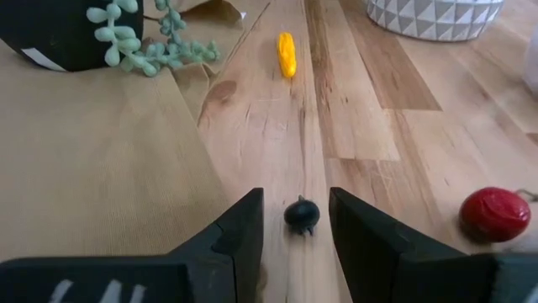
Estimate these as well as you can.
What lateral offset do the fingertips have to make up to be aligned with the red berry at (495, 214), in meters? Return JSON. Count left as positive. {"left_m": -0.078}
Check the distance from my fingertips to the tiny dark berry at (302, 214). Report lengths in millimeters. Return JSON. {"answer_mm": 8}
